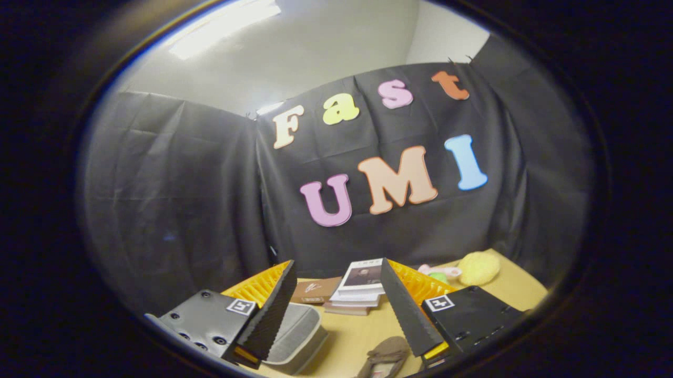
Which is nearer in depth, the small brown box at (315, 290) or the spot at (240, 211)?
The nearer one is the small brown box at (315, 290).
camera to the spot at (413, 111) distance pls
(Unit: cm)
It's 77.7 cm away.
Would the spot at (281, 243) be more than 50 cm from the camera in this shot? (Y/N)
Y
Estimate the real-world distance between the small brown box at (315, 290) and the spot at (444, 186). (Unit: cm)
approx 80.3 cm
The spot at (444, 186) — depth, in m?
Roughly 0.743 m from the viewpoint.
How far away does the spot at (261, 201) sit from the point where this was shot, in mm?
The camera is 1116 mm from the spot at (261, 201).
